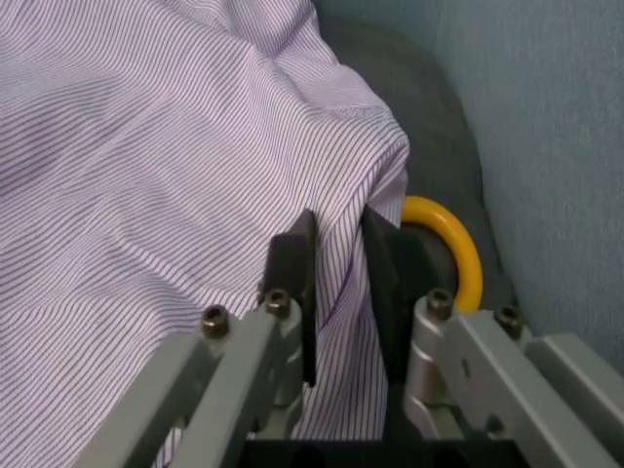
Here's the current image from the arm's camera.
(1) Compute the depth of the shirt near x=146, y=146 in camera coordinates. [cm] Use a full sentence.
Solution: The distance between the lens and the shirt near x=146, y=146 is 21.2 cm.
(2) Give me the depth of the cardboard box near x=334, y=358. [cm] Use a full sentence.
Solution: I can't tell, because I don't see any cardboard box.
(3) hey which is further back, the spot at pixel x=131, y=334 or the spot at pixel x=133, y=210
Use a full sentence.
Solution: As for the spot at pixel x=131, y=334 and the spot at pixel x=133, y=210, the farther away is the spot at pixel x=133, y=210.
